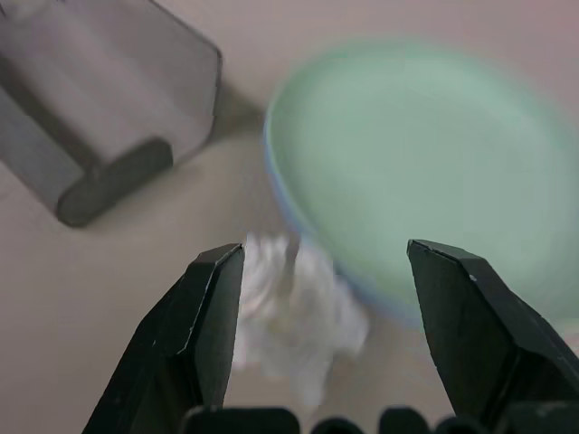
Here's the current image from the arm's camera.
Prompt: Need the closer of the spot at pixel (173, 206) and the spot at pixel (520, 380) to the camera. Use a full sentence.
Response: For the spot at pixel (173, 206) versus the spot at pixel (520, 380), closer to the camera is the spot at pixel (520, 380).

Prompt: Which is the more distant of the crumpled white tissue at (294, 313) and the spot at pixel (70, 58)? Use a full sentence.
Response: Of the crumpled white tissue at (294, 313) and the spot at pixel (70, 58), the one farther from the camera is the spot at pixel (70, 58).

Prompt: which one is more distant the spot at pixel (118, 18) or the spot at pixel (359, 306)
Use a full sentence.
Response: Of the spot at pixel (118, 18) and the spot at pixel (359, 306), the one with the larger depth is the spot at pixel (118, 18).

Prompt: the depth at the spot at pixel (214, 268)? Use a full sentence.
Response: The spot at pixel (214, 268) is at a depth of 3.1 inches.

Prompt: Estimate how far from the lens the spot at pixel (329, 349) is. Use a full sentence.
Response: The spot at pixel (329, 349) has a depth from the camera of 5.6 inches.

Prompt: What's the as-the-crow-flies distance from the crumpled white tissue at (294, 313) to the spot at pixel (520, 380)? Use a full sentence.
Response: distance from the crumpled white tissue at (294, 313) to the spot at pixel (520, 380) is roughly 3.7 inches

